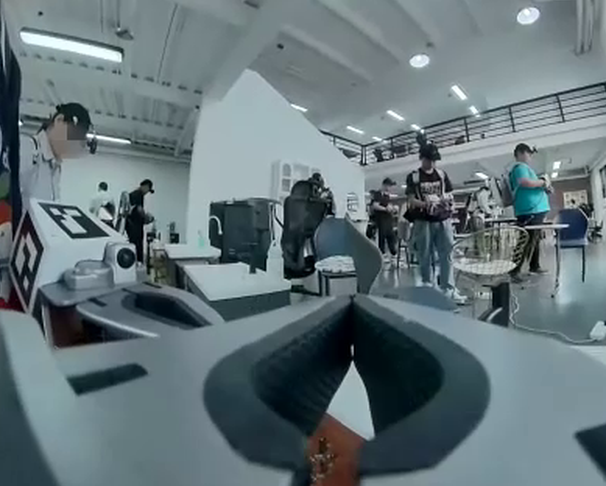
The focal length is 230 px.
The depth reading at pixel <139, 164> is 4.14 m.
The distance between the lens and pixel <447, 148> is 4.74 m.
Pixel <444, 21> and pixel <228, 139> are 5.67 m apart.
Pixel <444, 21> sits 3.24 m from the camera.
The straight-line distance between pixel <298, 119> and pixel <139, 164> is 3.28 m.
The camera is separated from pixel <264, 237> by 2.14 m.
